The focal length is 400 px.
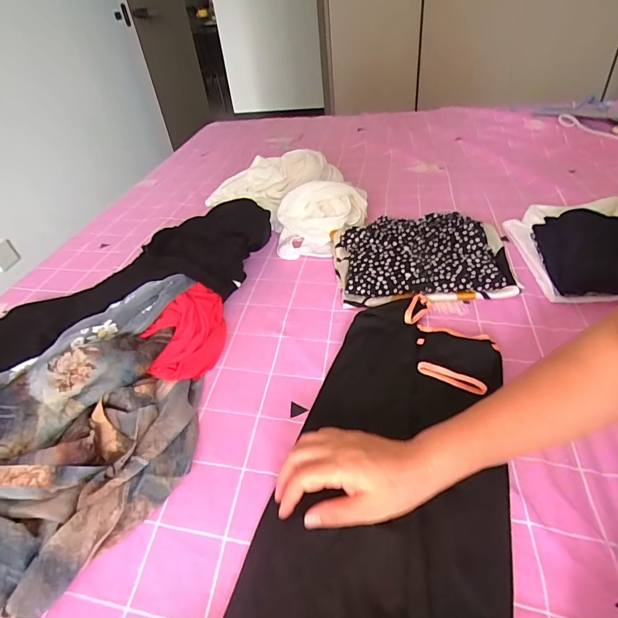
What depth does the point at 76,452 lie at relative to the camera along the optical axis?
45.2 centimetres

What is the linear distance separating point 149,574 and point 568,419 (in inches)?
16.95

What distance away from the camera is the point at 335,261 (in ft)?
2.629

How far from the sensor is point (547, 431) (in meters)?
0.373

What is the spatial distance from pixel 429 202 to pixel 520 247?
294 mm

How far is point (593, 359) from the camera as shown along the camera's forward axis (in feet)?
1.175

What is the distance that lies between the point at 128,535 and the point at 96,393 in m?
0.176

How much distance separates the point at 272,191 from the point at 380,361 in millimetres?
624

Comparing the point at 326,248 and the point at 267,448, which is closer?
the point at 267,448

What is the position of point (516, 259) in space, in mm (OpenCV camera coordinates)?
(386, -91, 747)

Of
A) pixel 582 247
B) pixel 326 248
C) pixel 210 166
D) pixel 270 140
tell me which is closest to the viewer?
pixel 582 247

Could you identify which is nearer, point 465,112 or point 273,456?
point 273,456

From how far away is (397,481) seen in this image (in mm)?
366

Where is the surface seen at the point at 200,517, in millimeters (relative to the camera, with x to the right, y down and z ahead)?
(-119, 229, 439)

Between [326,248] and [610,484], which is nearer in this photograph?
[610,484]

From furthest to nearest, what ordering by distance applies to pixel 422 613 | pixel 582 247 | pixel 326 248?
pixel 326 248 → pixel 582 247 → pixel 422 613

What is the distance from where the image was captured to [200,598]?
384 millimetres

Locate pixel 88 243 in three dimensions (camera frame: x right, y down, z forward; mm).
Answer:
(-534, -159, 972)

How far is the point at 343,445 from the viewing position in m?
0.398

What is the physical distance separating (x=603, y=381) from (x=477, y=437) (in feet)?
0.392

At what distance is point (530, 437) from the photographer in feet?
1.230

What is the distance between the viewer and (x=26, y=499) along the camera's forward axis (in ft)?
1.444

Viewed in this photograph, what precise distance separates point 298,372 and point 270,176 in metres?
0.620
